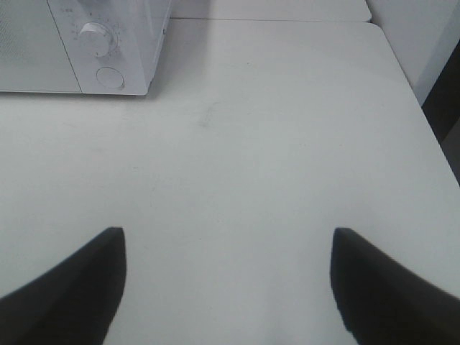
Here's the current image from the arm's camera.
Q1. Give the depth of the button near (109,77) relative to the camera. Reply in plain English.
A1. About 19.3 inches.

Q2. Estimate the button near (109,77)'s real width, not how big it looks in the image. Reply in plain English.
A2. Looks like 1.4 inches.

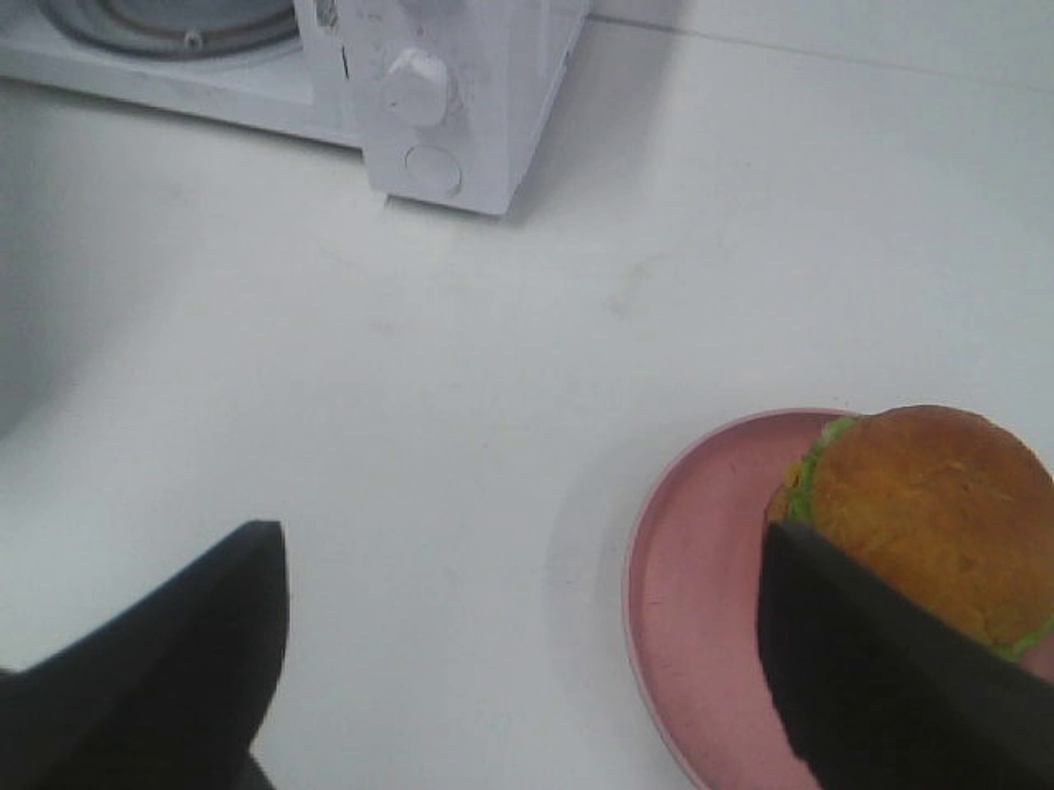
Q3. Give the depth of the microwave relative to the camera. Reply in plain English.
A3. About 17.0 inches.

